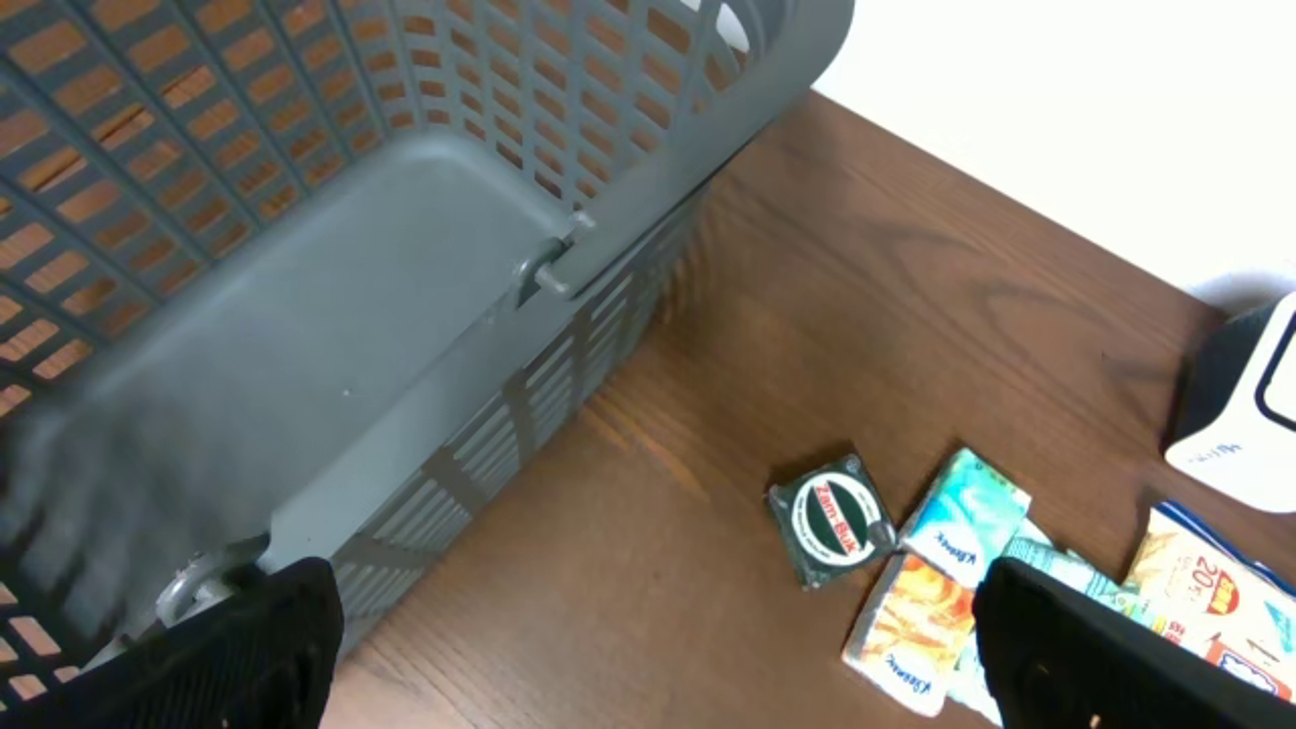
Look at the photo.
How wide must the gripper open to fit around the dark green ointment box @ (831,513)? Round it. around 7 centimeters
